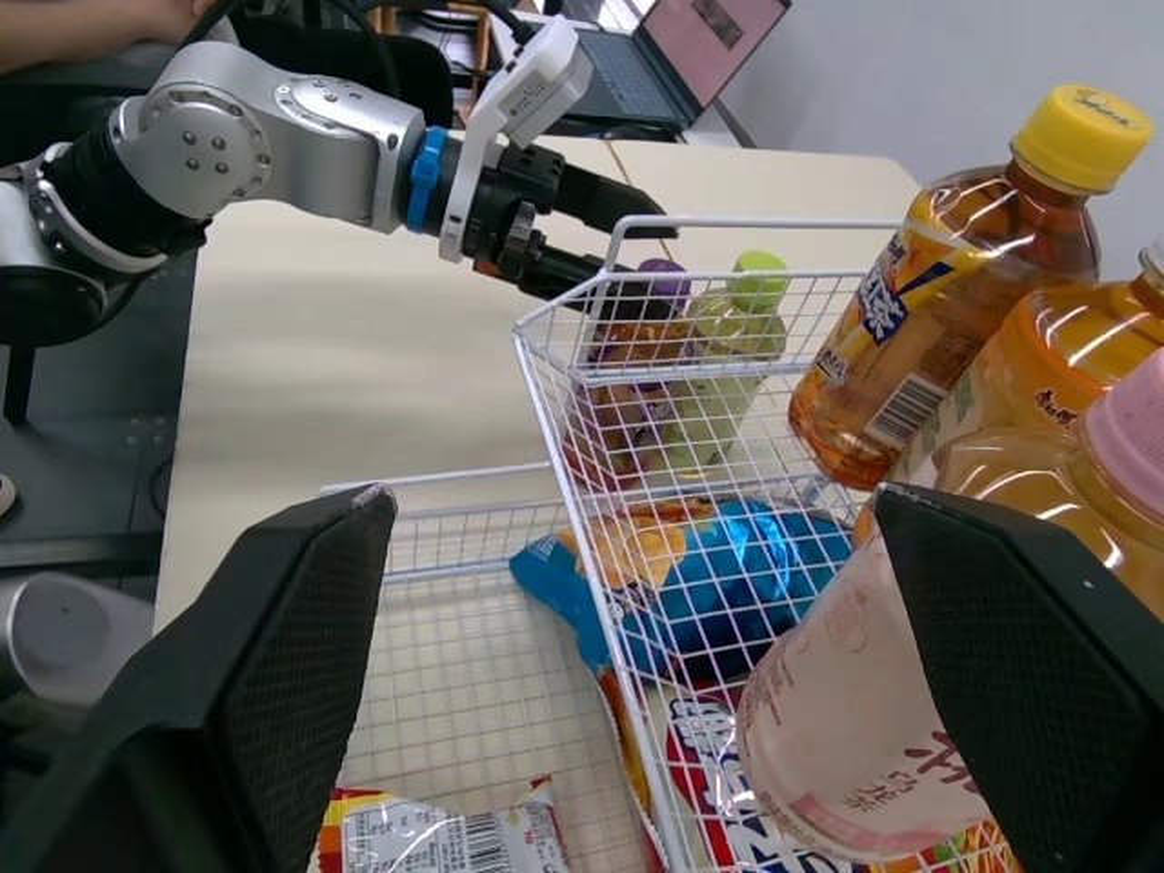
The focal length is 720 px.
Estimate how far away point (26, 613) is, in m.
0.437
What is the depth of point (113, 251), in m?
0.344
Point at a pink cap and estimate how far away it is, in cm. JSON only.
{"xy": [1124, 419], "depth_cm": 11.4}
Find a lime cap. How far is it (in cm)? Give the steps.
Pixel: (1084, 135)
Opposite edges: (1039, 103), (1124, 169)
Span in pixels = sqrt((1124 - 1039)^2 + (169 - 103)^2) = 108 px
Physical span: about 2.8 cm
Depth = focal length * physical span / span in pixels = 720 * 2.8 / 108 = 18.7 cm
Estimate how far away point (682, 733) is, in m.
0.297
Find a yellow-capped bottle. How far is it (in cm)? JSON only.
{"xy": [988, 235], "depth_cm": 21.5}
